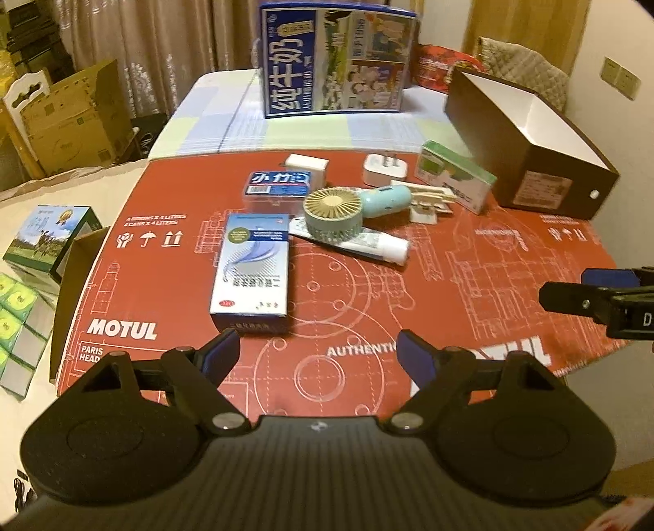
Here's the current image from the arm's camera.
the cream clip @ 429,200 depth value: 0.355 m
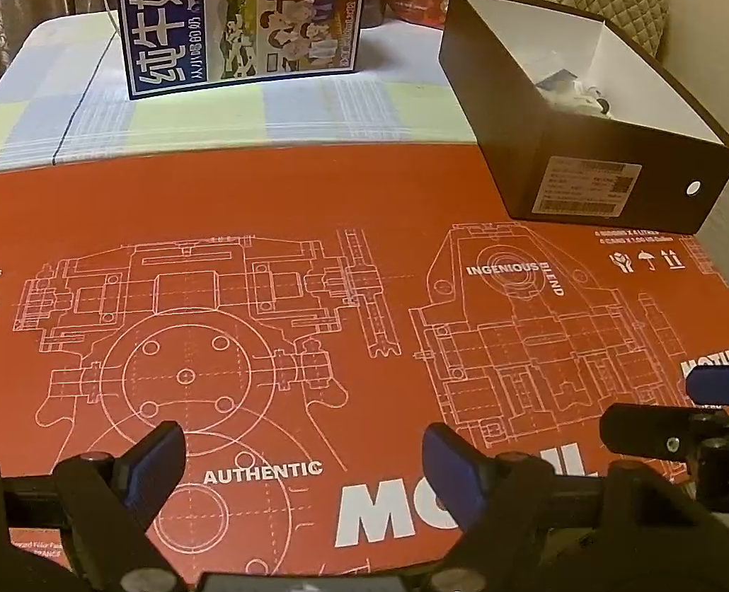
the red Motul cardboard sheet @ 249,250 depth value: 0.404 m
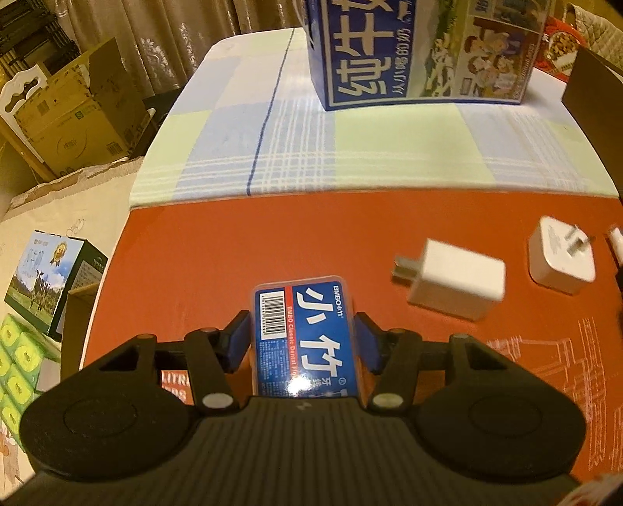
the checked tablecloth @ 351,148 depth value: 0.252 m
